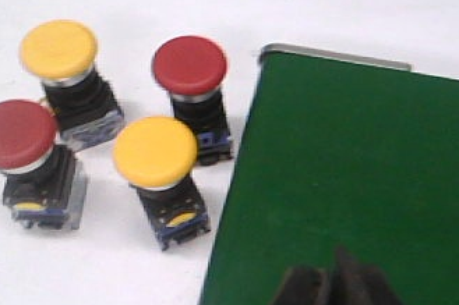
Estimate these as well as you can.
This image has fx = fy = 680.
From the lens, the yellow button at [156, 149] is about 32 cm away.
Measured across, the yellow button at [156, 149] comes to 4 cm.
